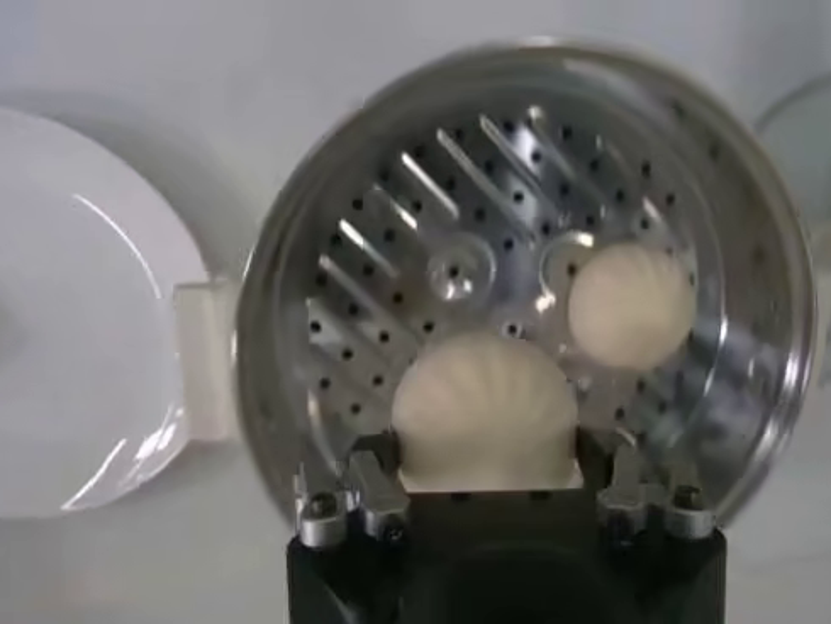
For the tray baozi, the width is 7 centimetres.
